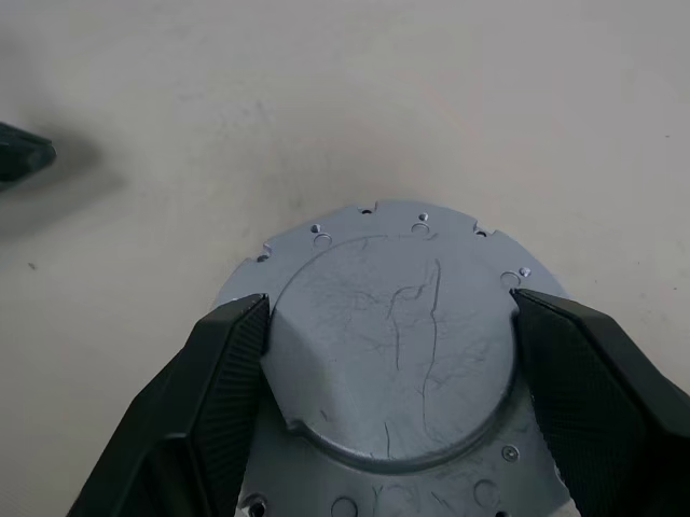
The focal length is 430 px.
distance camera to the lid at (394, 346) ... 93mm
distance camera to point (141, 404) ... 63mm
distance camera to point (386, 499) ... 78mm
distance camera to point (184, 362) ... 68mm
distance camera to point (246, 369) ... 82mm
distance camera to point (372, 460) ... 80mm
